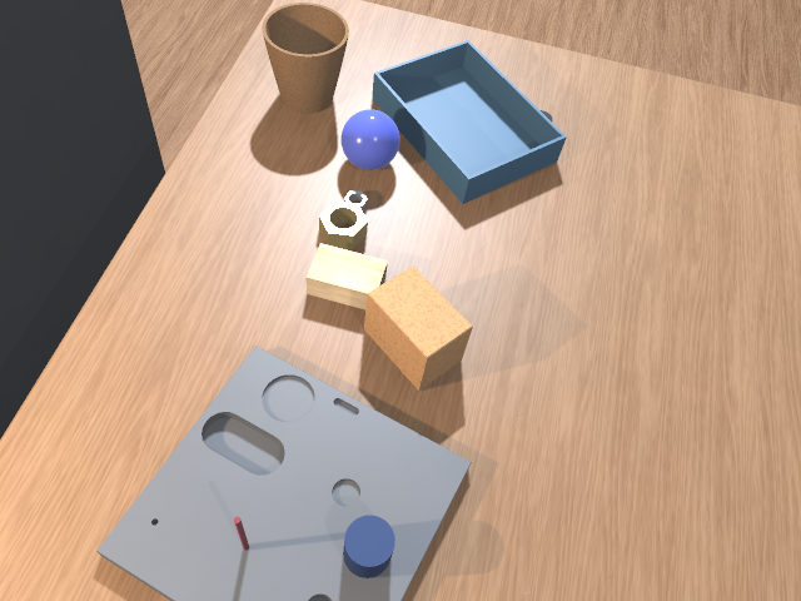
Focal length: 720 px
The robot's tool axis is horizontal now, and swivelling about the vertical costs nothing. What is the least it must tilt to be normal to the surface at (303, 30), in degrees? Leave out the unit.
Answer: 10
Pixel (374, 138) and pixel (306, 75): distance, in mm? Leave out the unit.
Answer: 98
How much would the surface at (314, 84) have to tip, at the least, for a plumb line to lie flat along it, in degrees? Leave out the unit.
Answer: 10
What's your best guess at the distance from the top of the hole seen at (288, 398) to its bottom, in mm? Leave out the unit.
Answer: 3
